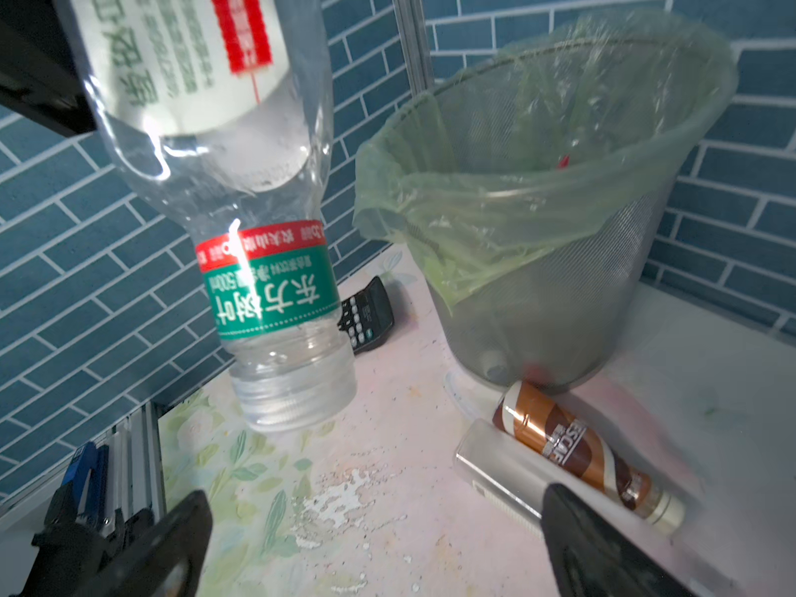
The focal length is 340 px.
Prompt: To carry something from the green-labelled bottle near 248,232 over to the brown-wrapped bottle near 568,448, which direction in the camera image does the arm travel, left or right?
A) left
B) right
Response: B

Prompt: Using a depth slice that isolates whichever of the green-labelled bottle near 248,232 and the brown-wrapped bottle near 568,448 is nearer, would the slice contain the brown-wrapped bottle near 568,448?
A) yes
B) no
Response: B

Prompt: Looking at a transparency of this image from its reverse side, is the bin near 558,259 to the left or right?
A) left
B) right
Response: A

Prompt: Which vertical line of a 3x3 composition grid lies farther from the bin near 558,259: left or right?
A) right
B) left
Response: B

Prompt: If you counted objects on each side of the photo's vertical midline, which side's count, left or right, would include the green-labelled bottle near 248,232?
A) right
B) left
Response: B

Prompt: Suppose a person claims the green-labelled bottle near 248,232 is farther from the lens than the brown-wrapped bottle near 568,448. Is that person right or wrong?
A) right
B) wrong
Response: B

